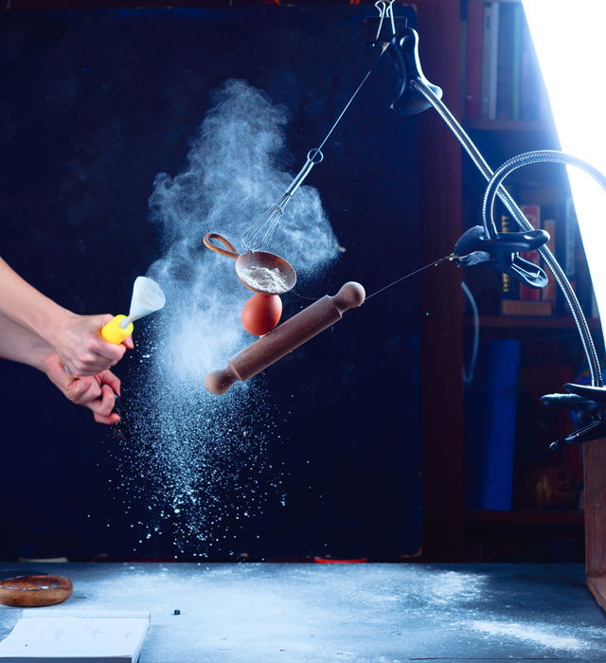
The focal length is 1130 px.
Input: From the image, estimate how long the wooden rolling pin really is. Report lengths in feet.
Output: 0.7
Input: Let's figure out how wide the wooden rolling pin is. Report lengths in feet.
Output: 0.1
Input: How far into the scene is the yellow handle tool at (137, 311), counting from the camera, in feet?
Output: 4.2
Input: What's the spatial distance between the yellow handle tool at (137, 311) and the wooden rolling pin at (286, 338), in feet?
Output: 0.6
